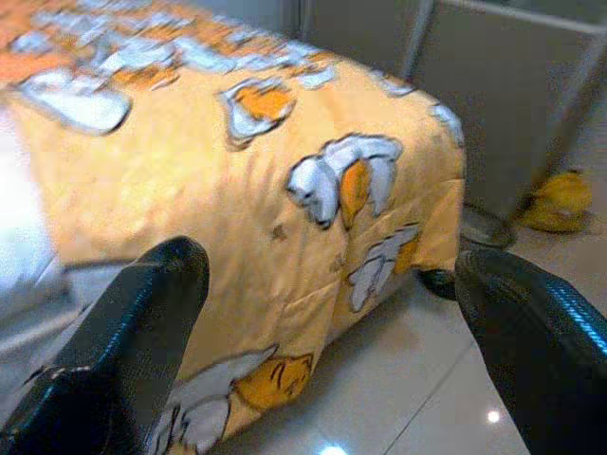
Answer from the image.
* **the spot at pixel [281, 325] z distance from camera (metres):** 0.599
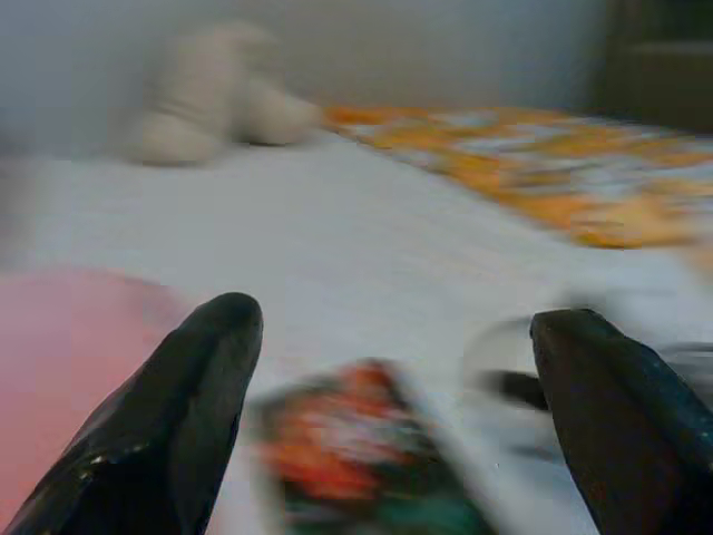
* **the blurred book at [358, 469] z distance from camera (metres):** 0.330
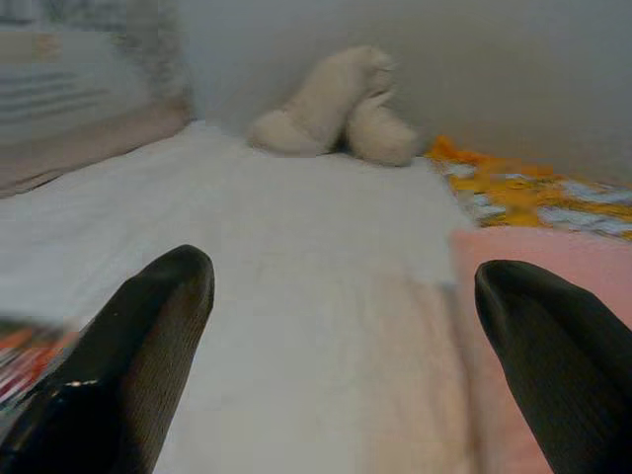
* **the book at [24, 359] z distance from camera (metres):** 0.325
